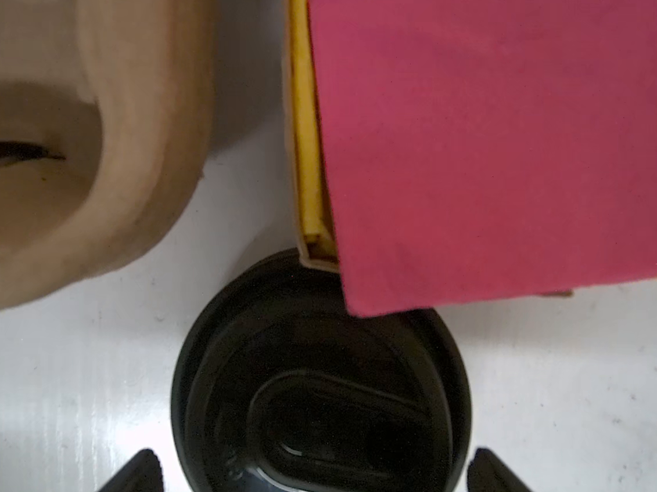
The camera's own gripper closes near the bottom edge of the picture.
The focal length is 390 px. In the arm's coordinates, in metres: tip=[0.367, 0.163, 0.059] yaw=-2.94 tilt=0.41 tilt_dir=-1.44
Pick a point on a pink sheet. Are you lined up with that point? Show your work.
Pink sheet: pixel (590, 83)
Where the gripper would land: (309, 443)
Error right in the picture: about 0.060 m
Error up in the picture: about 0.084 m
Picture right, in the arm's axes = (cos(yaw), sin(yaw)) = (cos(-2.94), sin(-2.94)) = (-0.980, -0.200)
Picture up, in the arm's axes = (-sin(yaw), cos(yaw)) = (0.200, -0.980)
Move = error right * picture right + error up * picture up = 0.060 * (-0.980, -0.200) + 0.084 * (0.200, -0.980) = (-0.042, -0.094) m
Target = tip + move = (0.367, 0.163) + (-0.042, -0.094) = (0.325, 0.069) m
Length of the move = sqrt((-0.042)^2 + (-0.094)^2) = 0.103 m
Lined up (within 0.02 m)? 0.103 >= 0.02, so no
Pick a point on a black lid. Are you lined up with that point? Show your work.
Black lid: pixel (319, 407)
Where the gripper would land: (309, 443)
Error right in the picture: about 0.002 m
Error up in the picture: about 0.010 m
Picture right, in the arm's axes = (cos(yaw), sin(yaw)) = (cos(-2.94), sin(-2.94)) = (-0.980, -0.200)
Picture up, in the arm's axes = (-sin(yaw), cos(yaw)) = (0.200, -0.980)
Move = error right * picture right + error up * picture up = 0.002 * (-0.980, -0.200) + 0.010 * (0.200, -0.980) = (0.000, -0.010) m
Target = tip + move = (0.367, 0.163) + (0.000, -0.010) = (0.367, 0.153) m
Length of the move = sqrt(0.000^2 + (-0.010)^2) = 0.010 m
Lined up (within 0.02 m)? 0.010 < 0.02, so yes
